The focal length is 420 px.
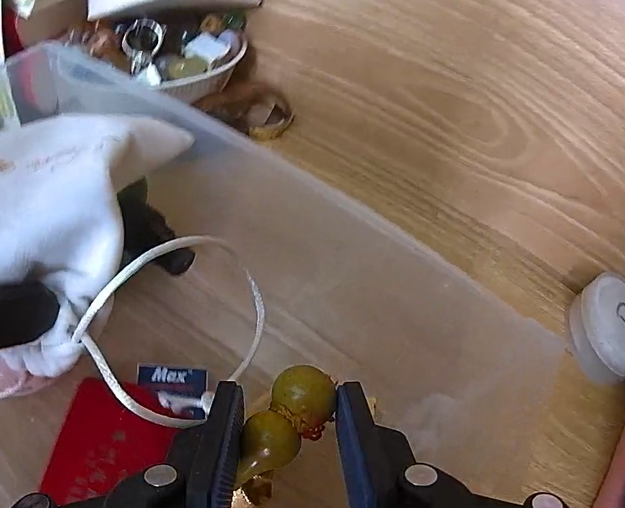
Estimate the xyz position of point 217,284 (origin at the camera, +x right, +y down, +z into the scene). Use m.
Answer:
(-0.042, 0.013, 0.183)

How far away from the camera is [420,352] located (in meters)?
0.148

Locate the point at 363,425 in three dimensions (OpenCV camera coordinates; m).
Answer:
(0.012, 0.040, 0.093)

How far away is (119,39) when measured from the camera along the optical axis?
18.7 centimetres

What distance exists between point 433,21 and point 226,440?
210 mm

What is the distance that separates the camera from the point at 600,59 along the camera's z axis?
155mm

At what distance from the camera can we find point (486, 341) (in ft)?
0.409

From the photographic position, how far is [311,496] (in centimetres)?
13.8

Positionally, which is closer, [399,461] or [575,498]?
[399,461]

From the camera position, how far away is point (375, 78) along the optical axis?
22.6 cm

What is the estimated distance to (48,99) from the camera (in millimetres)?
181

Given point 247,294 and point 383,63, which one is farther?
point 383,63

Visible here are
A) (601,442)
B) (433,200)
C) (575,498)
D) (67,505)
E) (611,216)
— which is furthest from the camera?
(433,200)

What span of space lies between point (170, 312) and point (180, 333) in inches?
0.42

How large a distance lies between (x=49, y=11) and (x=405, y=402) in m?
0.273

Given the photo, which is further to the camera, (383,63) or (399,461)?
(383,63)

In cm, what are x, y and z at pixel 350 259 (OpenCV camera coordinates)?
(1.3, 0.2, 13.8)

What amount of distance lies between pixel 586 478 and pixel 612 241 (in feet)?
0.451

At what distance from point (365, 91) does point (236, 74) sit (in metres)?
0.089

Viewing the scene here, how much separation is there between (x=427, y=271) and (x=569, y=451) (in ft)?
0.482

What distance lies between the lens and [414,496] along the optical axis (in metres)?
0.069

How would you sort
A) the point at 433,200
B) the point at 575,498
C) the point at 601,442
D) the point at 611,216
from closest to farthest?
the point at 575,498 < the point at 601,442 < the point at 611,216 < the point at 433,200

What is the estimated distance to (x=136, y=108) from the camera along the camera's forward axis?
0.501 ft
